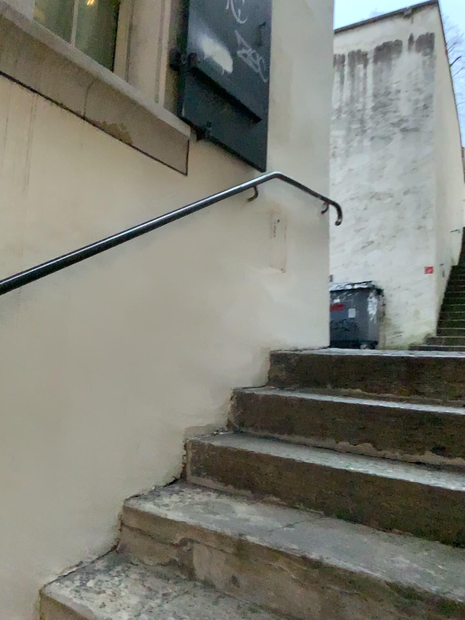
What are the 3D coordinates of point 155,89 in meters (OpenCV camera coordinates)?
(-0.29, -0.81, 1.97)

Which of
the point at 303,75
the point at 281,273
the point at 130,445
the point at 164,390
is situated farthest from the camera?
the point at 303,75

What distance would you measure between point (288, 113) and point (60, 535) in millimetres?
2288

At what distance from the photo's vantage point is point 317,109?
10.3 feet

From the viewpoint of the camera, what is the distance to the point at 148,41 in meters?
1.99

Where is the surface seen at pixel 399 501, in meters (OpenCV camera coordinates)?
(0.47, 0.55, 1.44)

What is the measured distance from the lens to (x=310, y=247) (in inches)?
117

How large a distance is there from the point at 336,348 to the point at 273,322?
1.12 ft

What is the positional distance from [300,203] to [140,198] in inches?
46.9

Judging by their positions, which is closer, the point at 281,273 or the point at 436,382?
the point at 436,382

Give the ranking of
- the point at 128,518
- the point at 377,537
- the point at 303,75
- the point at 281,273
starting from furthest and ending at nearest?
1. the point at 303,75
2. the point at 281,273
3. the point at 128,518
4. the point at 377,537

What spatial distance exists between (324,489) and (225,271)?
3.41 feet

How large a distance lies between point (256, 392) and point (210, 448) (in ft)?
1.21

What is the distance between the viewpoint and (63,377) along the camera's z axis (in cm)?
152

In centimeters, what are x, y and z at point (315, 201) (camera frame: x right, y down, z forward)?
(47, -58, 293)

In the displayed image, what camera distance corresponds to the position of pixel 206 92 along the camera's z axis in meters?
2.13

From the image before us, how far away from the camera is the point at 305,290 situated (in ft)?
9.55

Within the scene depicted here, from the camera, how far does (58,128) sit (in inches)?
60.9

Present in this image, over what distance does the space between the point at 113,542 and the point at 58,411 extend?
1.61ft

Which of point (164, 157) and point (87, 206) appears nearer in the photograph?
point (87, 206)

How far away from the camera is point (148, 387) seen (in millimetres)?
1839

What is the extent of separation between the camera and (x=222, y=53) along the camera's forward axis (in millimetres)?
2150

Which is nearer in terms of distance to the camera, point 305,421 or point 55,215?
point 55,215
